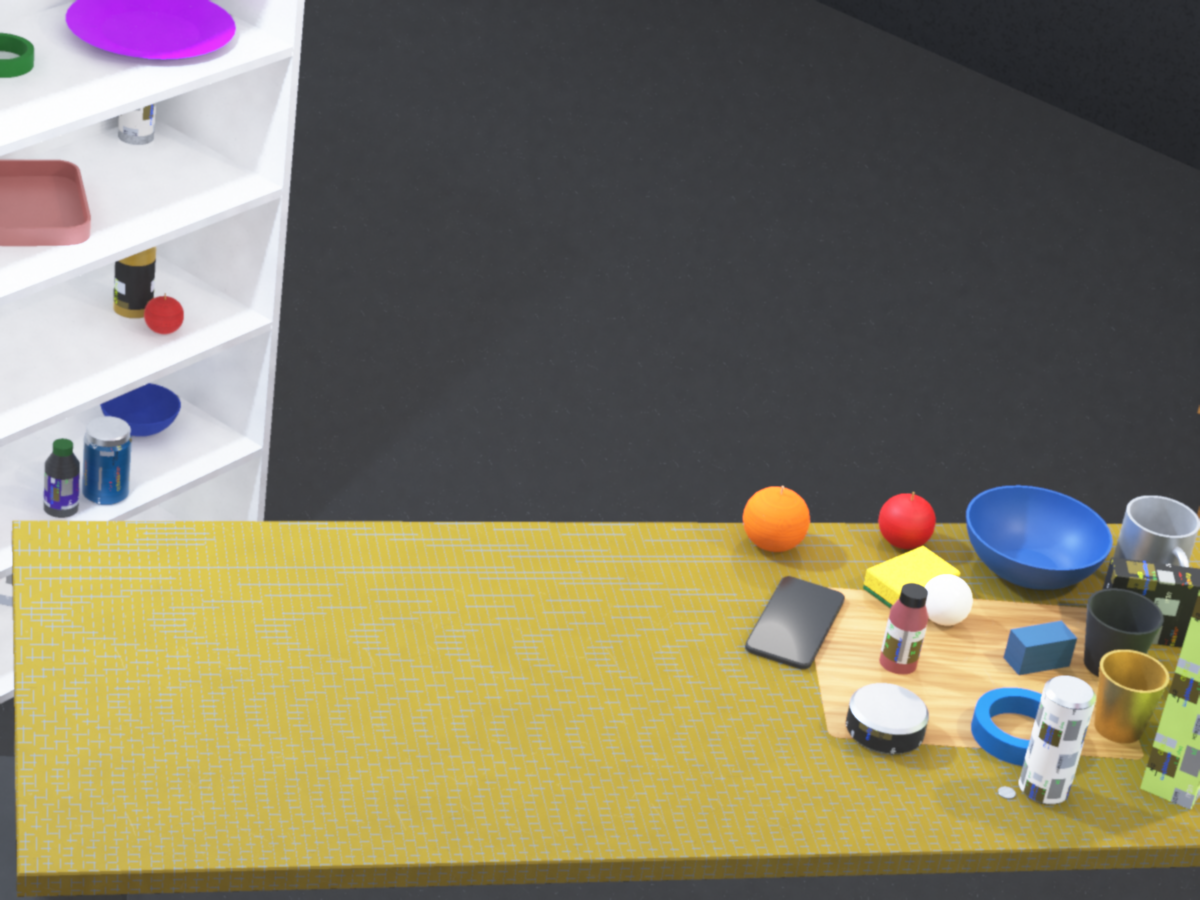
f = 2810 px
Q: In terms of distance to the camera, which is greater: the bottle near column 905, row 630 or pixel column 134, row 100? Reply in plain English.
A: The farther one is pixel column 134, row 100.
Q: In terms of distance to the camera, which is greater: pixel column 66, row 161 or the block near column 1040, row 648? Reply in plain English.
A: The farther one is pixel column 66, row 161.
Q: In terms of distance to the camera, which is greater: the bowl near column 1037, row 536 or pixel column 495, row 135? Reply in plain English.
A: The farther one is pixel column 495, row 135.
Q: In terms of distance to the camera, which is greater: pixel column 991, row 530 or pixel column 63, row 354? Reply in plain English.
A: The farther one is pixel column 63, row 354.
